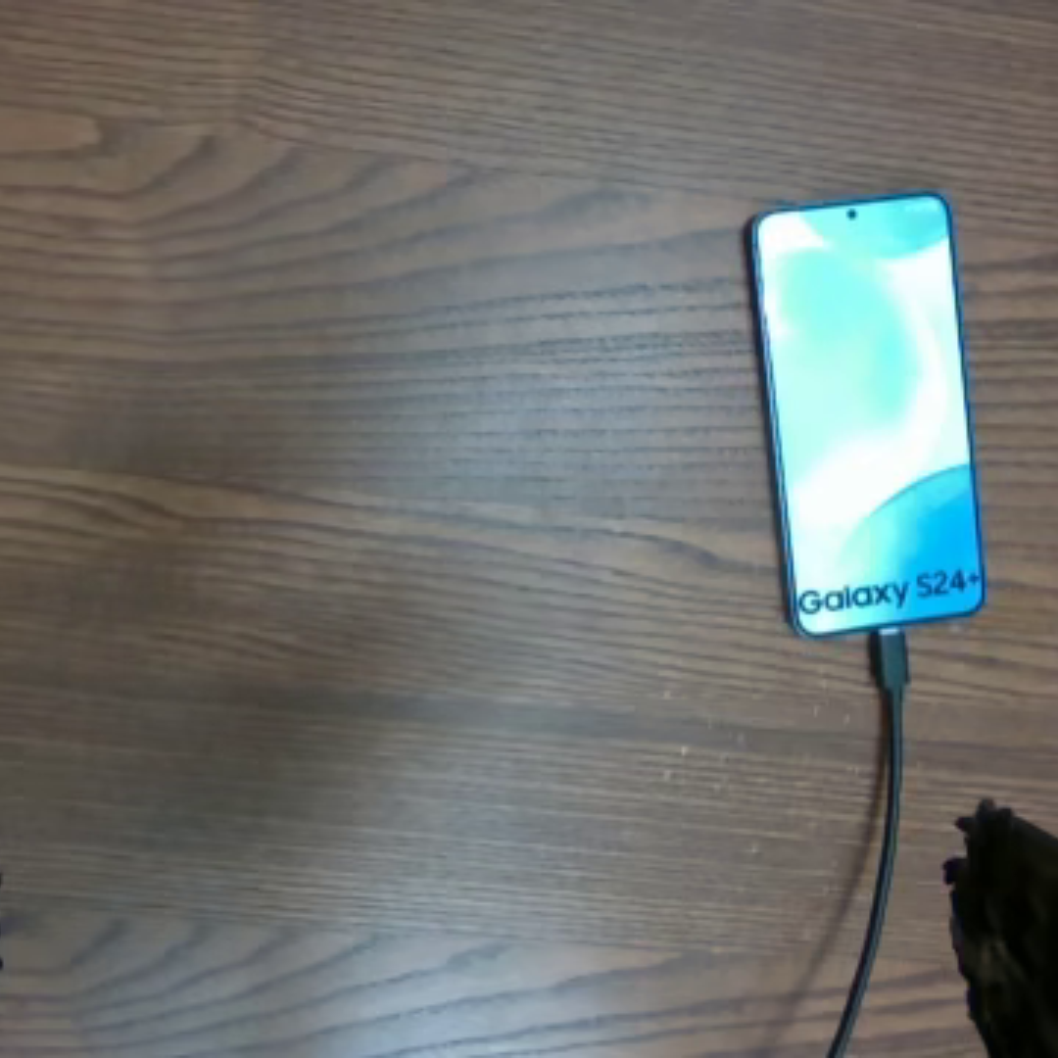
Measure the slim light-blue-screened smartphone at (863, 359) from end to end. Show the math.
Physical size ≈ 15.5 cm
Opposite edges: (847, 203), (892, 624)
Size in pixels = sqrt((892 - 847)^2 + (624 - 203)^2) = 423 px
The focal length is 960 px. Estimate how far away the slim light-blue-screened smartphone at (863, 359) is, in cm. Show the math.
Depth = focal length * physical size / size in pixels = 960 * 15.5 / 423 = 35.2 cm
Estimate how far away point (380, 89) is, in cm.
33.6
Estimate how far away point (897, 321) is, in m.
0.35
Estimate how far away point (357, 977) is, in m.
0.36
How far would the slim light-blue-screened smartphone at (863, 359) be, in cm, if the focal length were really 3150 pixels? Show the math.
Depth = focal length * physical size / size in pixels = 3150 * 15.5 / 423 = 115.4 cm
